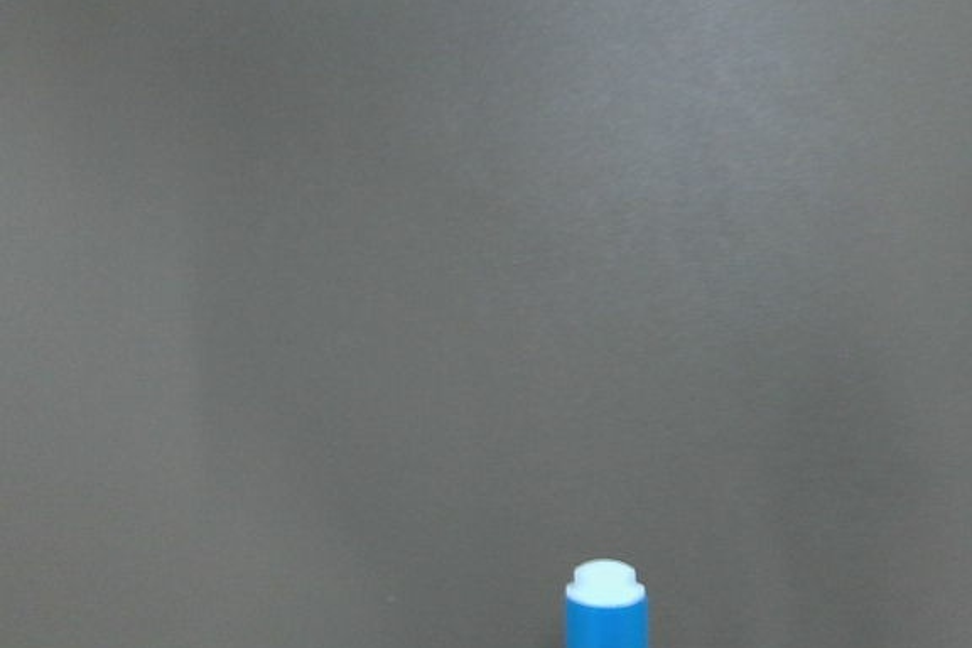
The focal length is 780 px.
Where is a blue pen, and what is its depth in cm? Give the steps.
Pixel: (604, 594)
Edge pixels: (567, 642), (647, 642)
Size in the image = 647 - 567 = 80 px
Physical size ≈ 1.5 cm
Depth = focal length × physical size / size in the image = 780 × 1.5 / 80 = 14.6 cm
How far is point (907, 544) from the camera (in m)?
0.19
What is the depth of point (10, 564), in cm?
20.7
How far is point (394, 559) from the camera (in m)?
0.20
